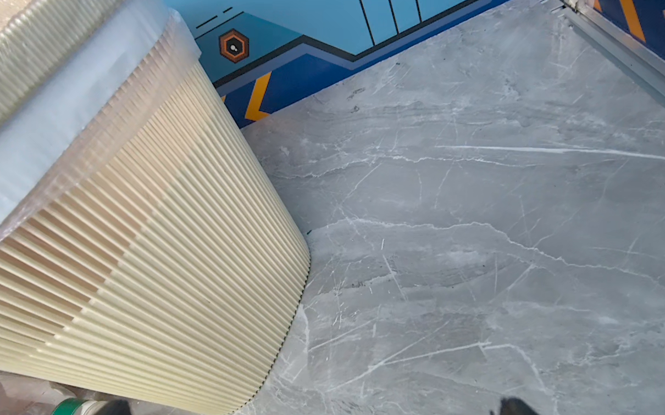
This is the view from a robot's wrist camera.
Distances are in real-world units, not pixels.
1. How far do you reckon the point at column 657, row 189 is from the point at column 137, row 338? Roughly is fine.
0.40 meters.
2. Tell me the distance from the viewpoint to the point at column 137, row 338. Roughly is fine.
0.22 meters.
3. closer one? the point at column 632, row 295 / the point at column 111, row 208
The point at column 111, row 208.
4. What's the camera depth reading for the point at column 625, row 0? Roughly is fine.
0.46 meters.
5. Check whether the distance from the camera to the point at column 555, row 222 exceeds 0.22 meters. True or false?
True.
